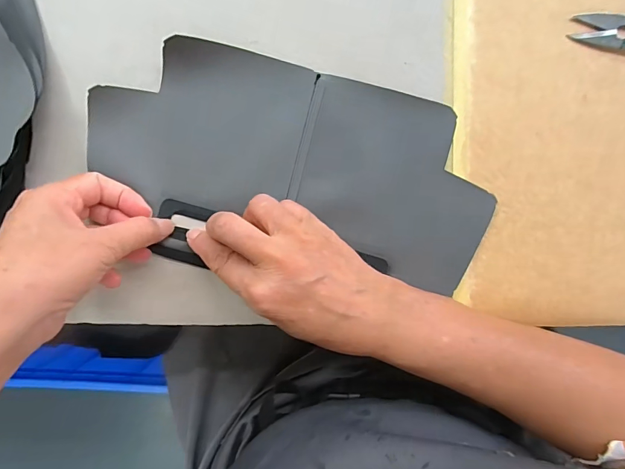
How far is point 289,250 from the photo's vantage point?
25.0 centimetres

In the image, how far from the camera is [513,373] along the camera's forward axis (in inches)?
9.81

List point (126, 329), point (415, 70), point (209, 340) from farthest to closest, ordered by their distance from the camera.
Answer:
1. point (126, 329)
2. point (209, 340)
3. point (415, 70)

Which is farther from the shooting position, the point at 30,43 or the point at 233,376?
the point at 233,376

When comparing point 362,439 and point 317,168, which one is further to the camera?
point 317,168

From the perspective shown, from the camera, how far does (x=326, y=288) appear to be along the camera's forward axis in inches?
9.92

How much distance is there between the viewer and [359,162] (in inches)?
11.57

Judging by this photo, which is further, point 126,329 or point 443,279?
point 126,329

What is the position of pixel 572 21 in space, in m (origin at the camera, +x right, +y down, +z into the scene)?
(0.184, -0.151, 0.264)

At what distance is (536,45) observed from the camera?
0.883ft

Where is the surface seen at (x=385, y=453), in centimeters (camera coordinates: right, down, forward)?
(4.5, 13.3, 24.0)

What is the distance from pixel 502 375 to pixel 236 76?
27.8 centimetres

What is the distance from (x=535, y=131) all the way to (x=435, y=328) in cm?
16.0

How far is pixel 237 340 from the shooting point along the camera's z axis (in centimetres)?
43.3

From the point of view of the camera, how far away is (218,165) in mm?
299

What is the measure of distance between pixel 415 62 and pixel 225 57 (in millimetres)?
139

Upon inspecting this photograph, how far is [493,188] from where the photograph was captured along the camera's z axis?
0.28m

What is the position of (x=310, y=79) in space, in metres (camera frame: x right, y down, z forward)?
(0.000, -0.113, 0.287)

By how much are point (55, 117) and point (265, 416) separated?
0.957 feet

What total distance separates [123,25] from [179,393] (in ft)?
1.21

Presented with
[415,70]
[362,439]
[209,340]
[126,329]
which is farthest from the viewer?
[126,329]

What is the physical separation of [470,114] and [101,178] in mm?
269

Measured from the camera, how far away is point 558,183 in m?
0.28
